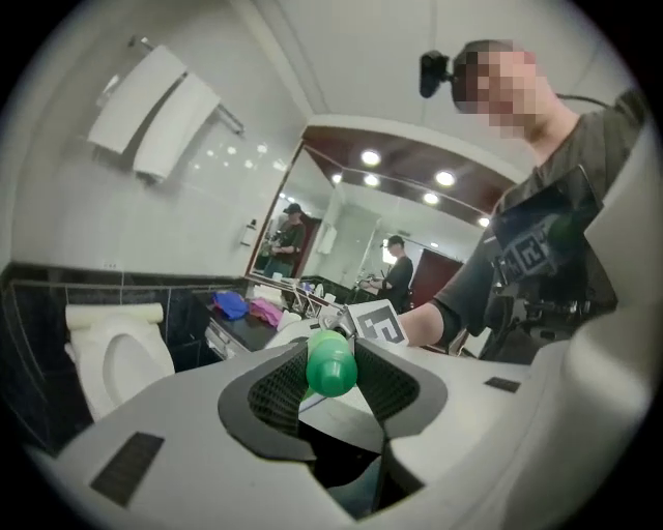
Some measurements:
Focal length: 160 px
Relative to the surface at (269,308), how far back does the surface at (362,168) sit?
Answer:
28.3 cm
Is it the surface at (327,167) or the surface at (367,366) that's farther from the camera?
Answer:
The surface at (327,167)
camera to the surface at (306,303) longer than camera to the surface at (451,140)? Reply YES or NO.
Answer:
YES
Estimate the real-world distance between the surface at (269,308) and the surface at (451,140).
Answer:
138.2 cm
How far does the camera sit from the surface at (282,302)?
Answer:
99.5 cm
how far away is the surface at (327,167) from the surface at (362,168)
Answer:
31.3 cm
